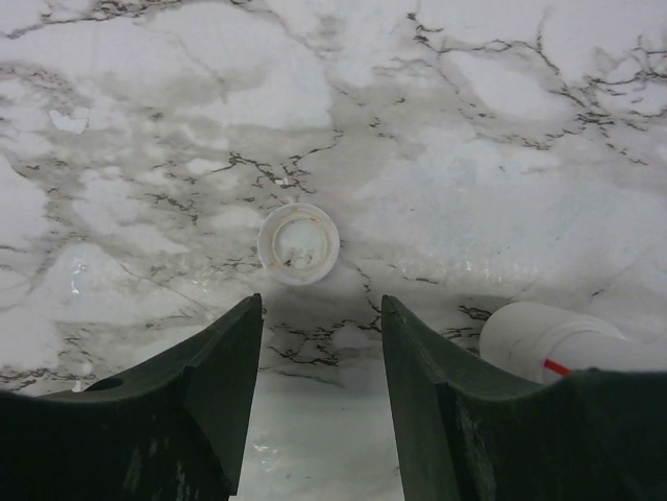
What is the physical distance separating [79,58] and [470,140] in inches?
6.41

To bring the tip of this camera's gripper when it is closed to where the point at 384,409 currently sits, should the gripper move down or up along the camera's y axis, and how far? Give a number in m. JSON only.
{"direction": "down", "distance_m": 0.043}

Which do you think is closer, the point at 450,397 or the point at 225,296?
the point at 450,397

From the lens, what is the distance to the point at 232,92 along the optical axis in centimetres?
16.5

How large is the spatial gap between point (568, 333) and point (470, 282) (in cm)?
5.0

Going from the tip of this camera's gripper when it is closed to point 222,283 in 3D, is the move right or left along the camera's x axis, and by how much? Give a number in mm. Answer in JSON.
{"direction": "left", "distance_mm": 40}

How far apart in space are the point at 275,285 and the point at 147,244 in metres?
0.054

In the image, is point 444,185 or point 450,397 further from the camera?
point 444,185

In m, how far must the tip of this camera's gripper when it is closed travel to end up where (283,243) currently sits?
0.032

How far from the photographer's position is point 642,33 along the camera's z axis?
166mm

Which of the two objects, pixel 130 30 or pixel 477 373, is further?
pixel 130 30

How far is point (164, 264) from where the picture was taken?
164mm

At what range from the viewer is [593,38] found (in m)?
0.166

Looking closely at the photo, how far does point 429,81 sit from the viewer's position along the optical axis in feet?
0.543

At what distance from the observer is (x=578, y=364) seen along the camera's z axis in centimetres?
10.4

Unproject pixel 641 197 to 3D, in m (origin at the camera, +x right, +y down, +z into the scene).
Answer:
(0.125, -0.023, 0.165)

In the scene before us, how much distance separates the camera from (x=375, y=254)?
0.165 m

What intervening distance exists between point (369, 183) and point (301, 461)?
0.115 m

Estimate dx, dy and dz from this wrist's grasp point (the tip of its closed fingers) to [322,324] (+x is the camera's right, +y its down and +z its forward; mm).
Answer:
(0, 9, 15)

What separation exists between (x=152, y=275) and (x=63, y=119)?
0.241 ft

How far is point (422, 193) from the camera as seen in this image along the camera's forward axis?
0.165m

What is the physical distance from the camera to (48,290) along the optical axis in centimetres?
16.4

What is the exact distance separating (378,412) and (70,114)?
17.4cm

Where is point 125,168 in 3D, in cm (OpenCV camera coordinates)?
(-8.6, -3.4, 16.4)

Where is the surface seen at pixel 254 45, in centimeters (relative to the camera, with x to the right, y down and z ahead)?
(-3.3, -8.5, 16.5)
